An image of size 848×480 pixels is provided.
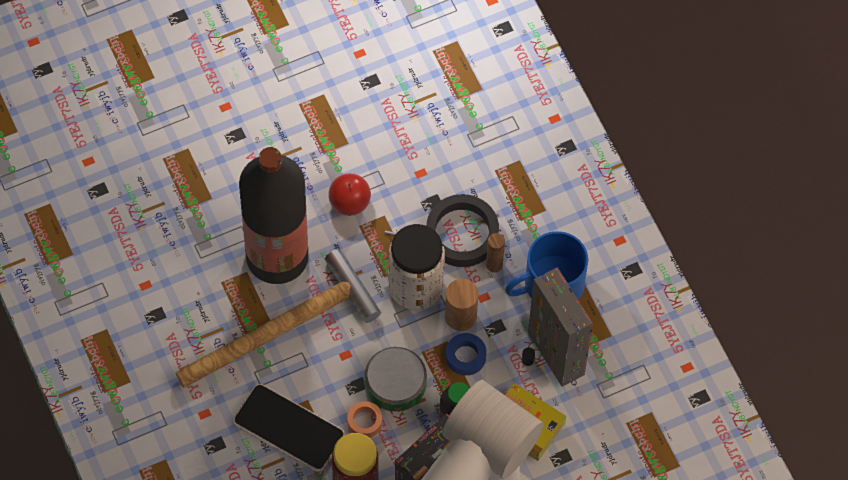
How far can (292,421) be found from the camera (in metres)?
4.200

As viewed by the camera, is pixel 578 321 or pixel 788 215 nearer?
pixel 578 321

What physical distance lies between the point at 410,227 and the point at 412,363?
187 mm

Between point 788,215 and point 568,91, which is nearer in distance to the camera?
point 568,91

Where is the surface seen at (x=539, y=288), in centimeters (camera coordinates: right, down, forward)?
(15.4, 6.4, 409.8)

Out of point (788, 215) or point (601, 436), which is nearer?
point (601, 436)

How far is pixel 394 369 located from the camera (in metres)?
4.205

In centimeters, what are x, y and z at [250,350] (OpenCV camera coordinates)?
(-23.8, 15.2, 423.6)

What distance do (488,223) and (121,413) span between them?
1.895 feet

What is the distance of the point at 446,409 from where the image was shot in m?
4.131

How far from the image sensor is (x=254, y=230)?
4151 millimetres

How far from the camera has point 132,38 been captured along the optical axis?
14.610ft

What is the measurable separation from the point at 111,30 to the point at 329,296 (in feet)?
1.760

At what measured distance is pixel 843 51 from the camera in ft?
17.999

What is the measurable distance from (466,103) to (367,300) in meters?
0.350

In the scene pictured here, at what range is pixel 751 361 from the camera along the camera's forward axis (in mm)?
5234

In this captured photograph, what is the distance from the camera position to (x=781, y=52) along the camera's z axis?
5.484 meters
